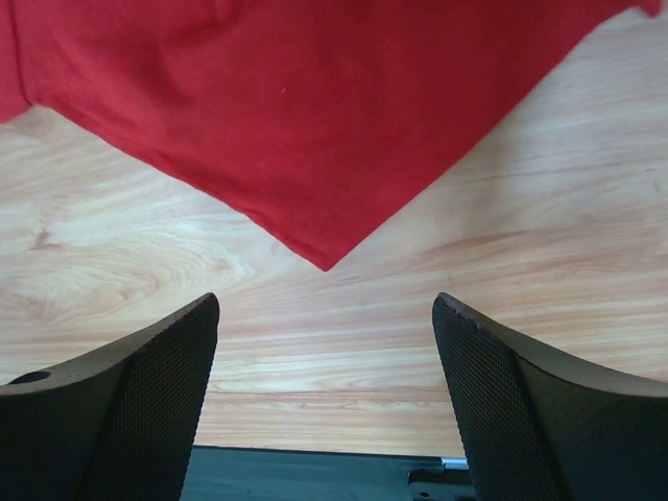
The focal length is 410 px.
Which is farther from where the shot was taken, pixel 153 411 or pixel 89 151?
pixel 89 151

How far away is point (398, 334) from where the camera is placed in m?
0.209

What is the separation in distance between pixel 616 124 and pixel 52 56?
8.23 inches

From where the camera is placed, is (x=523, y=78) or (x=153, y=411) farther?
(x=523, y=78)

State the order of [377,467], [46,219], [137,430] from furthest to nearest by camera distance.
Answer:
[377,467], [46,219], [137,430]

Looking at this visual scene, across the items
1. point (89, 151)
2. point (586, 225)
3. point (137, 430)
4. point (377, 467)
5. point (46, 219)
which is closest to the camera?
point (137, 430)

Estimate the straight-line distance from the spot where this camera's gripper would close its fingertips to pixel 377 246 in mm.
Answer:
44

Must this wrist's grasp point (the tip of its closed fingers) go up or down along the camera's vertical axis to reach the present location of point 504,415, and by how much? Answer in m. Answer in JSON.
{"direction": "down", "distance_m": 0.018}

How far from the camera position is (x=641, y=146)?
0.438 ft

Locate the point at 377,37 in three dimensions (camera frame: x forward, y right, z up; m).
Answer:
(0.131, 0.016, 0.069)

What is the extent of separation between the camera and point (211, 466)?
336mm

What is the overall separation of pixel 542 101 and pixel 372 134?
58mm

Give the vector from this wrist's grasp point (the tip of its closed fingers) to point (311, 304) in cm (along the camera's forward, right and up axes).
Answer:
(6.1, -0.8, -0.8)

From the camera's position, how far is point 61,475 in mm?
65

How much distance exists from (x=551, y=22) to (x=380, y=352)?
0.536ft

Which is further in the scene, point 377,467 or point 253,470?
point 253,470

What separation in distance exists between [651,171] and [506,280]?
0.212ft

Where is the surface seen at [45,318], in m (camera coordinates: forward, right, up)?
(0.272, -0.194, -0.048)

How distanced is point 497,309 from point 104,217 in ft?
0.652

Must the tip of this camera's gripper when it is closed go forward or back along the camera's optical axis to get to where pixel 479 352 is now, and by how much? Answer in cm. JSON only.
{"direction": "back", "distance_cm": 4.3}

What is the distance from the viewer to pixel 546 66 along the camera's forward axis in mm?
126

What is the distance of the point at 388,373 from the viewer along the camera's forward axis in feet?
0.744

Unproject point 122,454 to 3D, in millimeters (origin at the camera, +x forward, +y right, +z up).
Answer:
(80, -41, -41)

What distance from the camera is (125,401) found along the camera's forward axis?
0.081m

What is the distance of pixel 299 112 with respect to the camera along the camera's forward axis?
15.1cm

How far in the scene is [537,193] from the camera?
0.151m

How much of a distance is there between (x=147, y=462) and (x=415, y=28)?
0.142m
